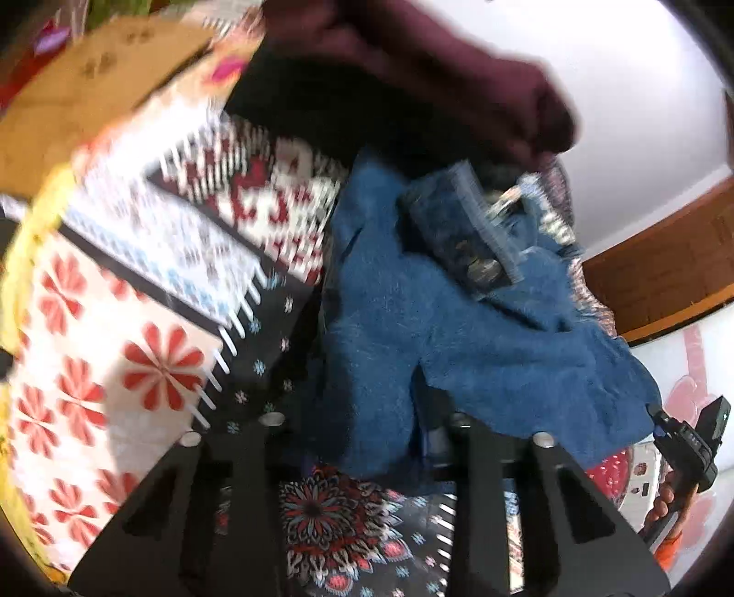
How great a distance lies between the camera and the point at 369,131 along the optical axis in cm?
17.1

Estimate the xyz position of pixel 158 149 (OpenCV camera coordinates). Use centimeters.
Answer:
(-12.8, -9.0, 11.9)

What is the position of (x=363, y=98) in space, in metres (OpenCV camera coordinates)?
(-0.003, -0.122, 0.143)

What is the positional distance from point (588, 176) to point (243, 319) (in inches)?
78.00

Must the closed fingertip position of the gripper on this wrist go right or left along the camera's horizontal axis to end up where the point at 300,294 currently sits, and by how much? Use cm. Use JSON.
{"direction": "left", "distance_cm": 4.0}

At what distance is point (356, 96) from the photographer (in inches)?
5.59

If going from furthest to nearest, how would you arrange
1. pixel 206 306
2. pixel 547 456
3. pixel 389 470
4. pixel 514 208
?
1. pixel 514 208
2. pixel 206 306
3. pixel 389 470
4. pixel 547 456

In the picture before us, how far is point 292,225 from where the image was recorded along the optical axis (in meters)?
0.168

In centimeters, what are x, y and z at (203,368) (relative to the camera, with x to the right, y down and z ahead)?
(-8.1, 3.5, 11.9)

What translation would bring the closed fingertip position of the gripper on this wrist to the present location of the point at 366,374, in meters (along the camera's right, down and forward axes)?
(0.000, -0.006, -0.027)

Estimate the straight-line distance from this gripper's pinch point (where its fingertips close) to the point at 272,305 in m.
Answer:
0.065

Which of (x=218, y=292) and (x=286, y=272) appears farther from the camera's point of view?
(x=286, y=272)

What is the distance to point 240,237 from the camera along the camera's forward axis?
0.142 metres

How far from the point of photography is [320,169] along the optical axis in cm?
20.1

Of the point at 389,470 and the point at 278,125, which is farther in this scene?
the point at 278,125

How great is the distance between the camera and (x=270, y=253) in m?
0.155

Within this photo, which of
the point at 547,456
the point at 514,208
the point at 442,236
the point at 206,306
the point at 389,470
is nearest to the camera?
the point at 547,456

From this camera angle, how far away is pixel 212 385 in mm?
120

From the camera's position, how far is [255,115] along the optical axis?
0.161m

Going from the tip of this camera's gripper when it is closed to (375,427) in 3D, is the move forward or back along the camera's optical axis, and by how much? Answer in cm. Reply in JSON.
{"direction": "back", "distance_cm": 3.7}

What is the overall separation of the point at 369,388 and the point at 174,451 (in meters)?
0.071

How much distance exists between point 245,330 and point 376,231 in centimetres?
8.9

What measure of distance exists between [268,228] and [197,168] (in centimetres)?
6.0

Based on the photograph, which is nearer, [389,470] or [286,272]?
[389,470]

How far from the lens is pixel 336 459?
0.297 ft

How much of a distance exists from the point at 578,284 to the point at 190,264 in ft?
2.291

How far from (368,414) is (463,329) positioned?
77 mm
